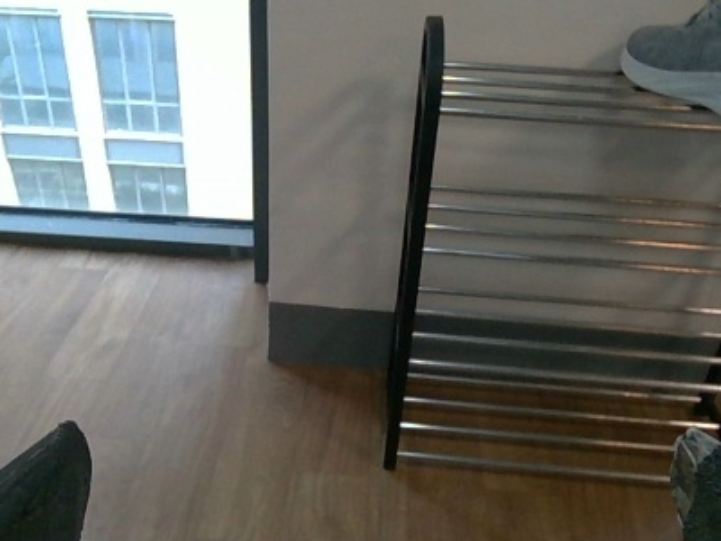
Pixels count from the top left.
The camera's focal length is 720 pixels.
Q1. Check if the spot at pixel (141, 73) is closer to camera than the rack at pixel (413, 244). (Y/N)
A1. N

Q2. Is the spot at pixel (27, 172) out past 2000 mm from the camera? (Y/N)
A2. N

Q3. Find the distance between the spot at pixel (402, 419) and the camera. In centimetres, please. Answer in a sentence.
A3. The distance from the camera to the spot at pixel (402, 419) is 96 cm.

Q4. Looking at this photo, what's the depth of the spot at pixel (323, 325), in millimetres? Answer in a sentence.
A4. The distance between the lens and the spot at pixel (323, 325) is 1077 mm.

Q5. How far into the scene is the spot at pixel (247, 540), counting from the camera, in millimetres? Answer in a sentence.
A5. Looking through the camera, the spot at pixel (247, 540) is about 767 mm away.

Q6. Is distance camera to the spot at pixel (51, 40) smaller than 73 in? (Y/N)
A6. Y

